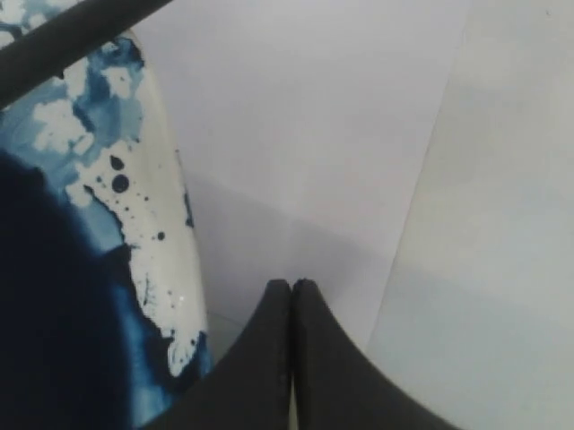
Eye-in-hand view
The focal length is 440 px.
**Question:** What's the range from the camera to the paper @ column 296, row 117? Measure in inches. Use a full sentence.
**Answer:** Looking through the camera, the paper @ column 296, row 117 is about 6.0 inches away.

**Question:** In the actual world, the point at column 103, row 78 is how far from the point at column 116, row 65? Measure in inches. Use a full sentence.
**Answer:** Going straight from the point at column 103, row 78 to the point at column 116, row 65 covers 0.2 inches.

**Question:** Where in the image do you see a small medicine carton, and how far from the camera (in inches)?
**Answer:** There isn't a small medicine carton in this view.

